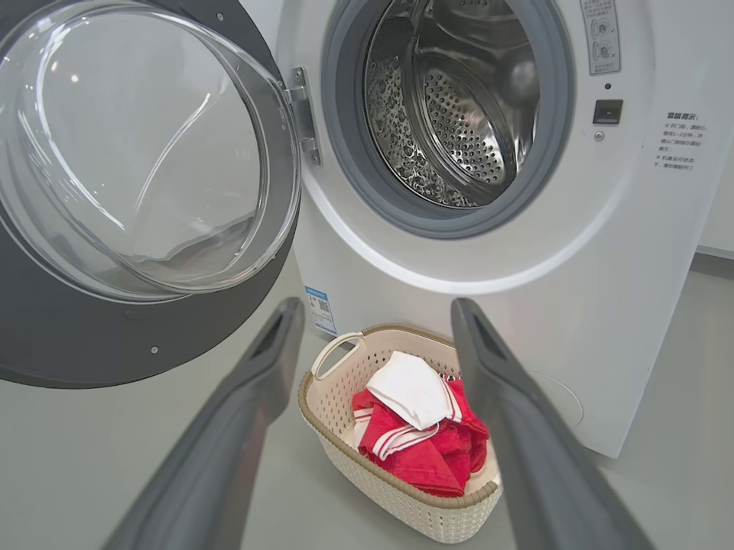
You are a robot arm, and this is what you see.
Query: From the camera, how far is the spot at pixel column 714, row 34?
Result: Roughly 28.2 centimetres.
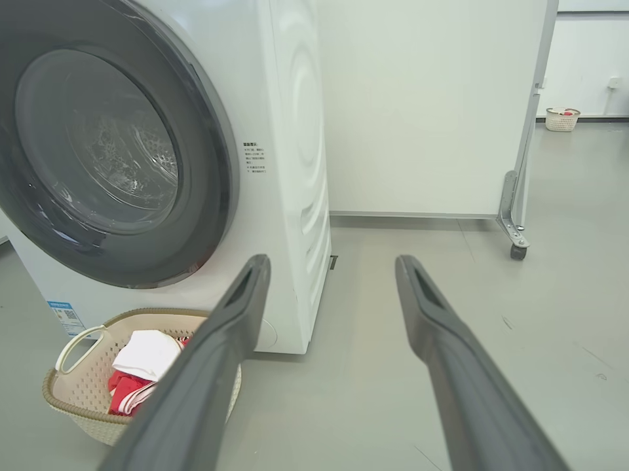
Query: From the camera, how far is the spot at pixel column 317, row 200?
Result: Roughly 81.5 centimetres.
